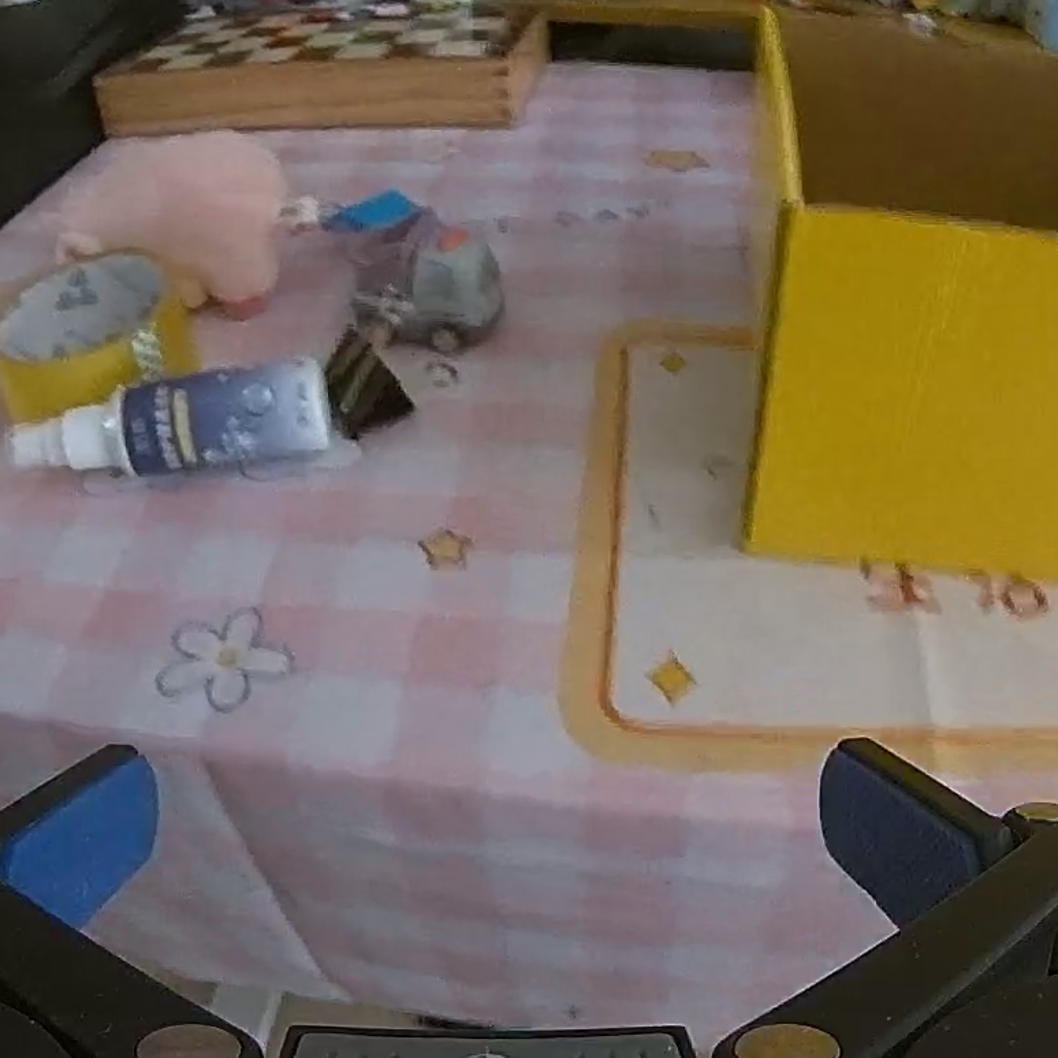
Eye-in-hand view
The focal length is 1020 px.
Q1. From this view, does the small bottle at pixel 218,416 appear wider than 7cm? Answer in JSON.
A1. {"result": false}

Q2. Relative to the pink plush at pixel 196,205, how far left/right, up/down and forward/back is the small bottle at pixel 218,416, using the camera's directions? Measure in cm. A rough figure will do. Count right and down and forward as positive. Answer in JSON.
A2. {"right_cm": 3, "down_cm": 9, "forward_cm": -6}

